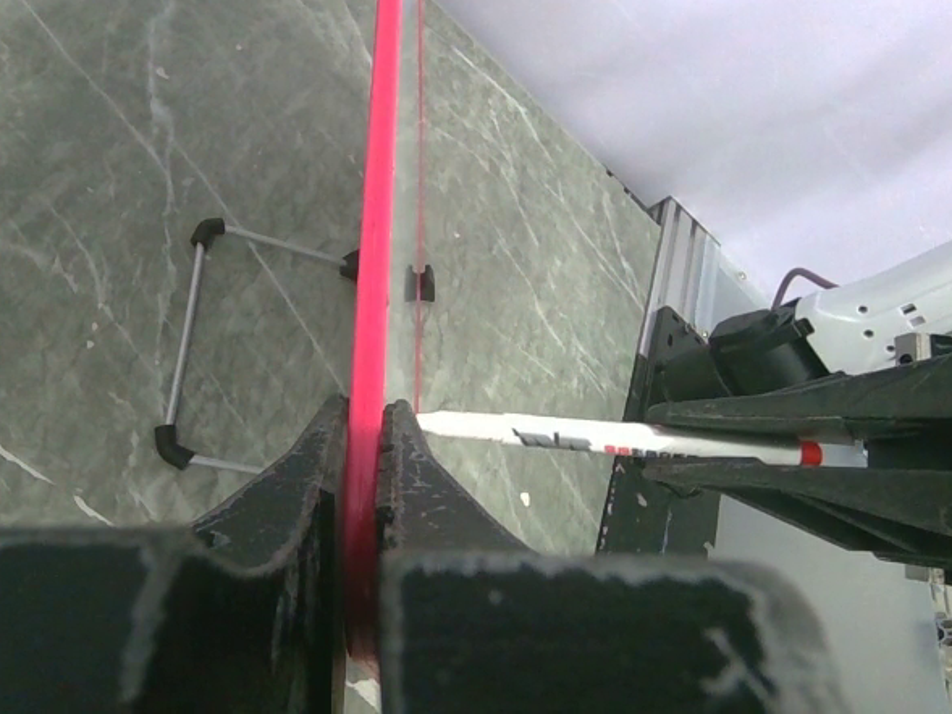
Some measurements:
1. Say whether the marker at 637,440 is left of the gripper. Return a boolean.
False
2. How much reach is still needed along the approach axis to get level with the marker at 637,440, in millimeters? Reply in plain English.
Close to 30 mm.
